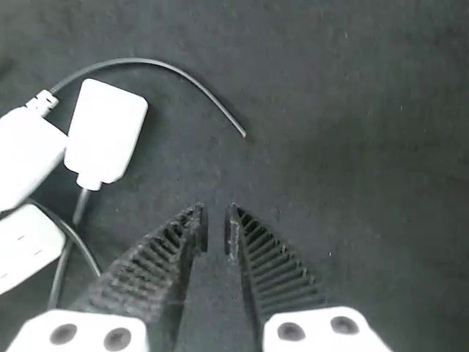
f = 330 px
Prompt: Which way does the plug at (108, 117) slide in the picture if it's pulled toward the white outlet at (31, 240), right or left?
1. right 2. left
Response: 2. left

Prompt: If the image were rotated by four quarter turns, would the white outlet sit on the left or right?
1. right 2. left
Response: 2. left

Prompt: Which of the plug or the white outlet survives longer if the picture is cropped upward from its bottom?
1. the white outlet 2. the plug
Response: 2. the plug

